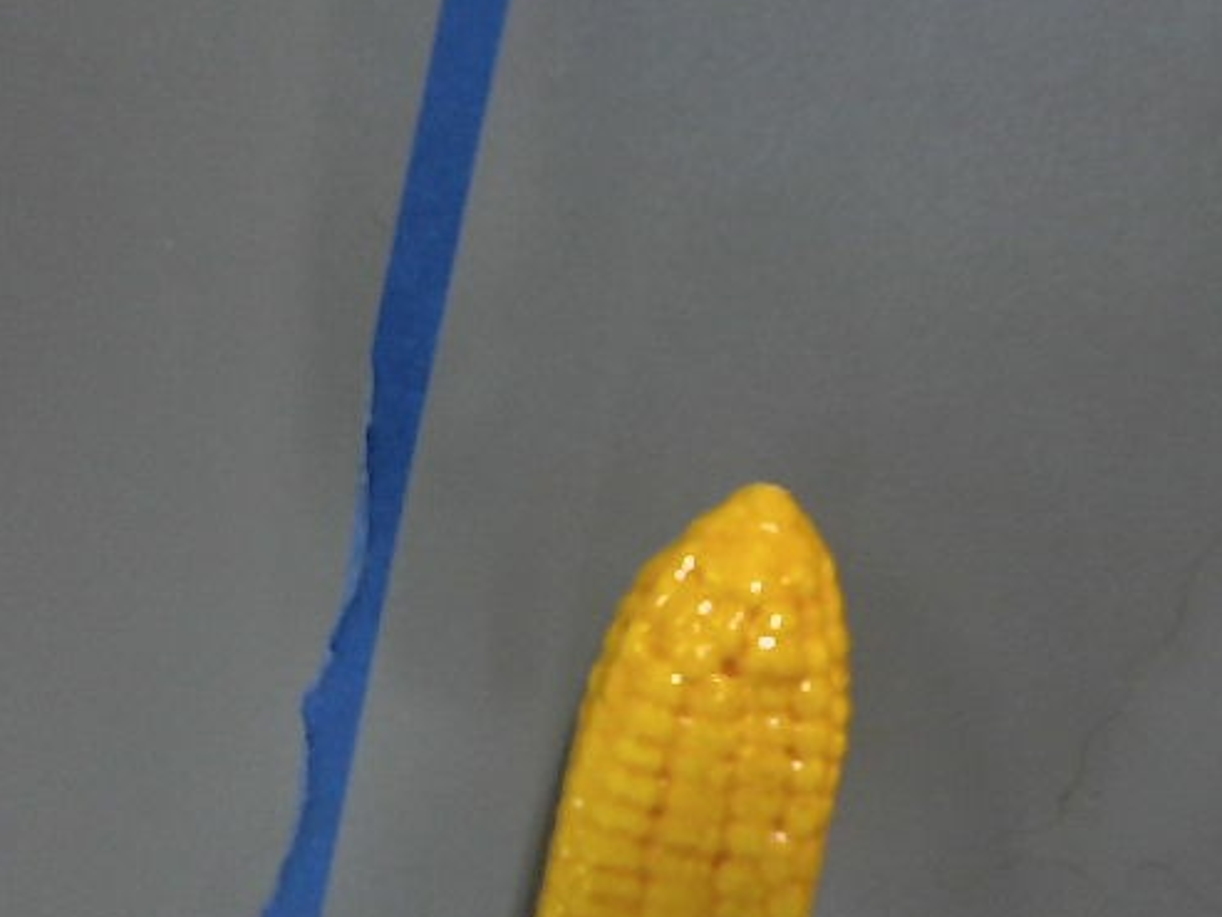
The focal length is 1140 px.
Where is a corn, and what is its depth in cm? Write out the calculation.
Position in the image: (715, 719)
Endpoints: (571, 751), (831, 805)
Span in the image = √((831 - 571)² + (805 - 751)²) = 266 px
Physical span ≈ 3.6 cm
Depth = focal length · physical span / span in the image = 1140 · 3.6 / 266 = 15.4 cm
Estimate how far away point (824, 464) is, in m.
0.18
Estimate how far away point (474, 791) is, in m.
0.19
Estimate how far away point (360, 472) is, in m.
0.18
